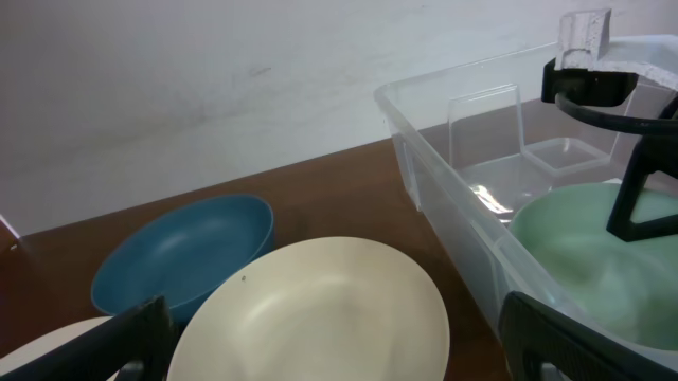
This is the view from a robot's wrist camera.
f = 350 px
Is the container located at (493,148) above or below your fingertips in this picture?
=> The container located at (493,148) appears above the fingertips in the picture.
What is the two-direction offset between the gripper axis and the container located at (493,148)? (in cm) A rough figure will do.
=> Aligning the claw with the container located at (493,148) in gripper coordinates takes 21cm right and 8cm down.
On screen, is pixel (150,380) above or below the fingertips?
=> Pixel (150,380) appears below the fingertips in the photo.
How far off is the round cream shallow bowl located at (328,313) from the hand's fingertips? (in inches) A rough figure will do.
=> roughly 9in
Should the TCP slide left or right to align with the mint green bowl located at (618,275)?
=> Should be right.
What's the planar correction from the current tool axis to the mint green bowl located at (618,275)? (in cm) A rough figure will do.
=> The sideways and vertical offset from the gripper's axis to the mint green bowl located at (618,275) is 20cm right and 9cm down.
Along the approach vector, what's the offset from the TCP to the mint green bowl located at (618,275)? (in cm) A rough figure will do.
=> Approx. 12cm.
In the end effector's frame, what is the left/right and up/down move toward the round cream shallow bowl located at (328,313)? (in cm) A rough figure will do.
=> It's 1cm left and 17cm down in the gripper's frame.
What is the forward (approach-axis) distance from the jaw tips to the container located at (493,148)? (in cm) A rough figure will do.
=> 38cm from the fingertips.
